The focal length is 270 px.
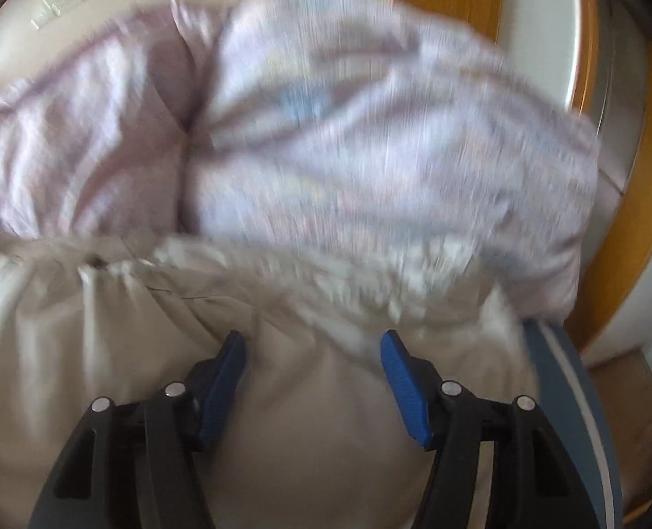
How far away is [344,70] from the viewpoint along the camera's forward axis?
181 mm

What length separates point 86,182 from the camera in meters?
0.179

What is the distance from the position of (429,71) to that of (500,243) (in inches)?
6.57

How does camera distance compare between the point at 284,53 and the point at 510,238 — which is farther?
the point at 510,238

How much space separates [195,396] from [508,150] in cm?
28.2

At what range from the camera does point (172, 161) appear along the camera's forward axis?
22.9cm

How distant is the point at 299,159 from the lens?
23.2cm

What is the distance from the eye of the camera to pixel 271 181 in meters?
0.224

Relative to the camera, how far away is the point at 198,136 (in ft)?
0.794

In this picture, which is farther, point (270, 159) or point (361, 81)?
point (270, 159)

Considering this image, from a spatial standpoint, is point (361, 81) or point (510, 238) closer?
point (361, 81)

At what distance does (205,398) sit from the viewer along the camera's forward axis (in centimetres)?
6.6

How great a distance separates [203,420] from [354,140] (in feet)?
0.750

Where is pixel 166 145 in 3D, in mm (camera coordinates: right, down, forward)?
(-161, -123, 225)

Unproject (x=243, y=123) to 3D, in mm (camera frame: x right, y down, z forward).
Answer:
(-76, -135, 225)

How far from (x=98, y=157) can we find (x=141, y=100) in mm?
71

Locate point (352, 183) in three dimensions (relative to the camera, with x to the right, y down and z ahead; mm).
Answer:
(22, -67, 220)

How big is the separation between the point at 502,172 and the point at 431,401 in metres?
0.219

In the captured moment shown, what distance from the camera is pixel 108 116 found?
175 millimetres

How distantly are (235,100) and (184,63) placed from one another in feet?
0.279

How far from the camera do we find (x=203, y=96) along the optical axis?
23.0cm
